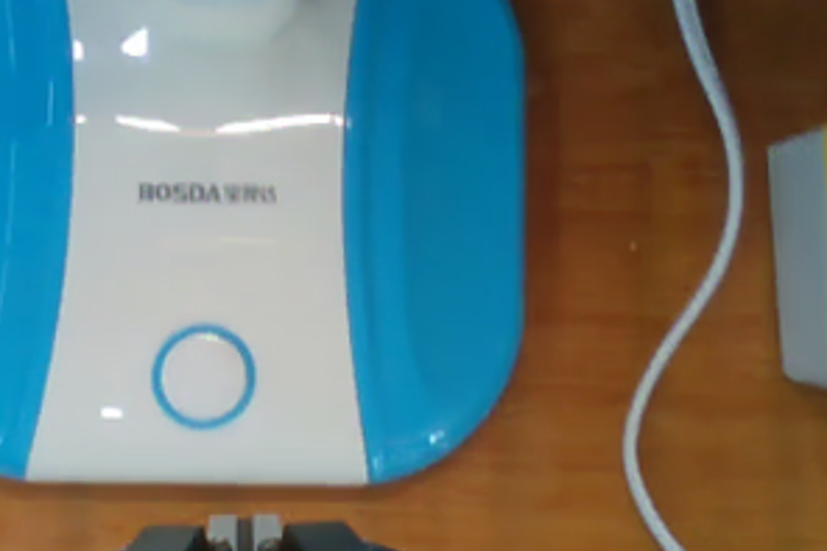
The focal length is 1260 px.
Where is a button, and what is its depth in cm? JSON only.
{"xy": [205, 376], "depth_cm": 31.4}
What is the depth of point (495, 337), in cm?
33.2
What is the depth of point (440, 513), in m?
0.346
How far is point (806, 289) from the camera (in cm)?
34.4
